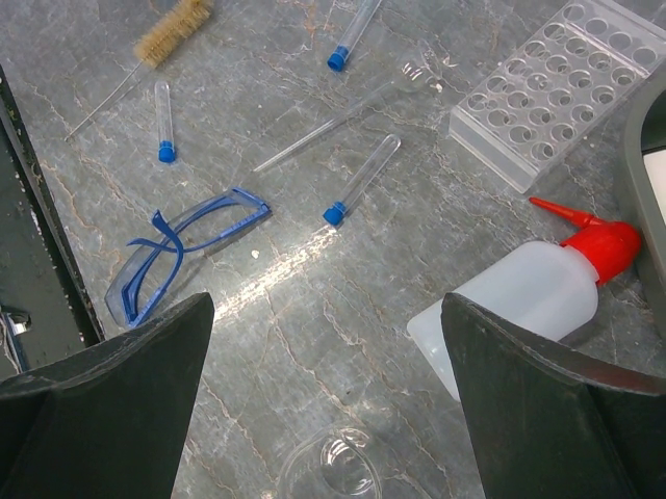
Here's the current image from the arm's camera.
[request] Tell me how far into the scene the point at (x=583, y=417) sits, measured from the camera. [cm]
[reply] Approximately 6.8cm.
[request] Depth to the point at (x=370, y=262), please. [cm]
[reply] Depth: 31.1cm.
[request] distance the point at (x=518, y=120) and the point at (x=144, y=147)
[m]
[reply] Looks like 0.323m.
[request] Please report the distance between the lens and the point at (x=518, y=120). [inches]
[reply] About 11.1in from the camera.
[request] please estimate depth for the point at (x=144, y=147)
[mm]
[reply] Around 382mm.
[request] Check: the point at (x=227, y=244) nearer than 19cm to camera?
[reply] no
